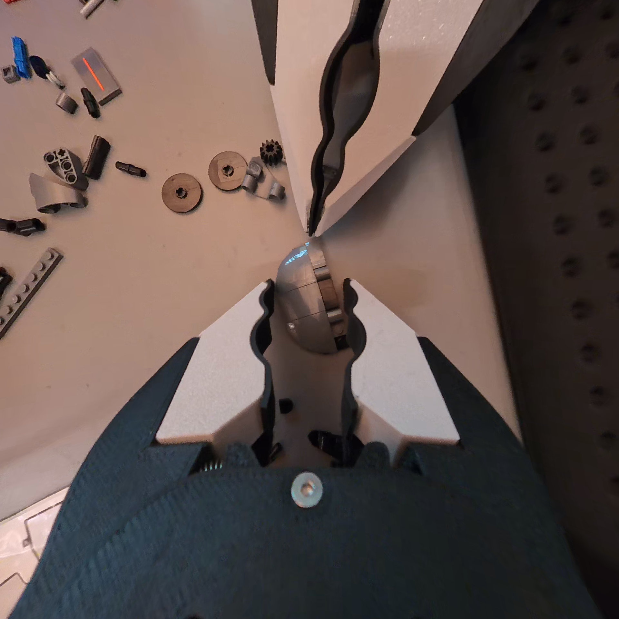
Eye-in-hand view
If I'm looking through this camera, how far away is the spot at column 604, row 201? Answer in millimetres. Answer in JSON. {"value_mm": 132}
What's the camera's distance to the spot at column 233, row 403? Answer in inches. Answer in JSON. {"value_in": 2.7}
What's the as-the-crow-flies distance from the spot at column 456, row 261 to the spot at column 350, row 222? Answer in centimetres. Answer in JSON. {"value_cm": 6.7}
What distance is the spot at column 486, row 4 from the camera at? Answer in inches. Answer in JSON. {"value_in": 2.9}
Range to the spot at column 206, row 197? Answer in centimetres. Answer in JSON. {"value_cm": 15.8}
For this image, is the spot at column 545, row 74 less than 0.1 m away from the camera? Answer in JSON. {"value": false}
